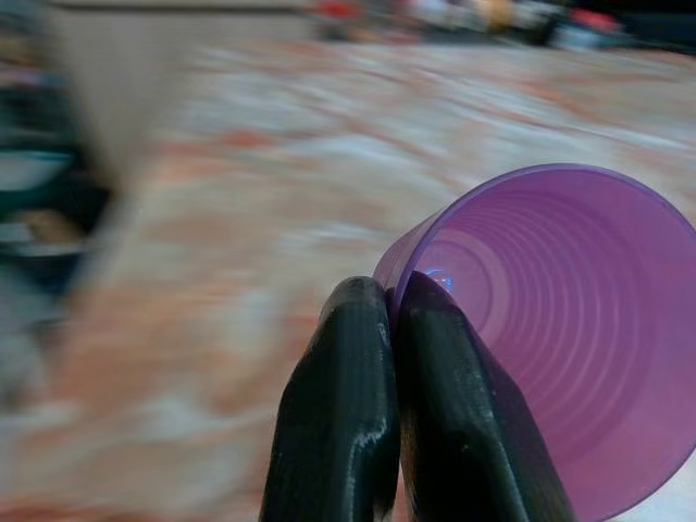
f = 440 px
Checking: how far is the point at [660, 65] from the cup seen at [566, 338]? Tell me briefly.

~103.7 centimetres

Looking from the camera, how much further away is the point at [314, 272] than the cup seen at [566, 338]? Tell me briefly.

Roughly 16.6 centimetres.

Tell me the distance from the viewpoint to the point at [660, 65]. Tell me briefly.

I'd say 89.9 centimetres.

